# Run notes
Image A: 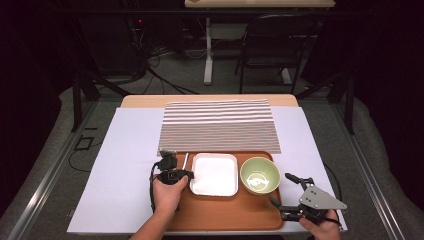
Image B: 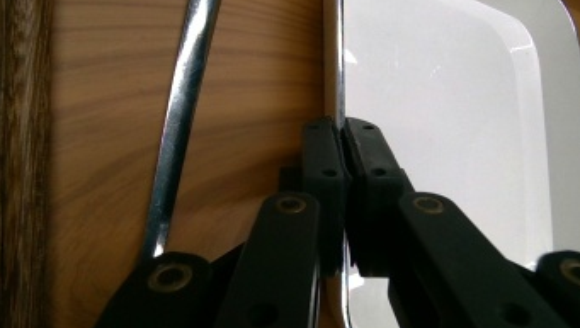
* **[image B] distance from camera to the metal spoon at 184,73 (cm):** 10.0
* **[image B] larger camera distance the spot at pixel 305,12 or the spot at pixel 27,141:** spot at pixel 305,12
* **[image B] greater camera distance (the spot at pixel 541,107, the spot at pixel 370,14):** spot at pixel 541,107
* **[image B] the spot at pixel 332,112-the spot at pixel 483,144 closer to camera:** spot at pixel 332,112
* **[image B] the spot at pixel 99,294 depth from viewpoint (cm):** 8.9
